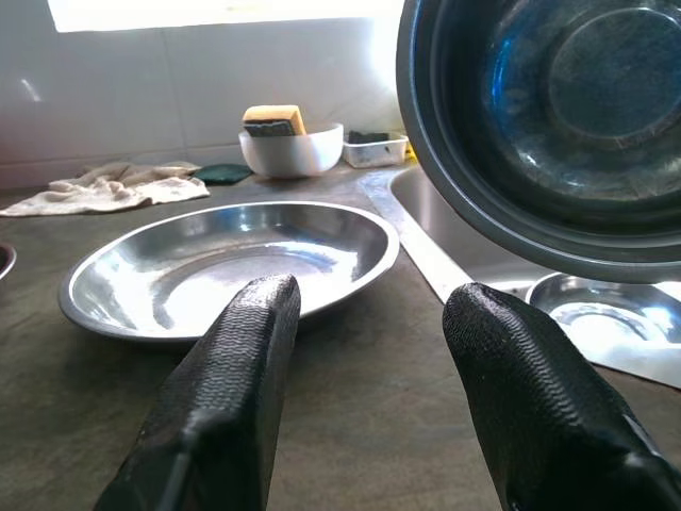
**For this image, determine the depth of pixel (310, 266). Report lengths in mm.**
298 mm

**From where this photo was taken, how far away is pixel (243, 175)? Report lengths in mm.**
573 mm

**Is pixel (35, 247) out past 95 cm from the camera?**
Nope

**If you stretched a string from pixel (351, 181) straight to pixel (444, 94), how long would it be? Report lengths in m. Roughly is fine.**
0.33 m

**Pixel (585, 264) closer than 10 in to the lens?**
Yep

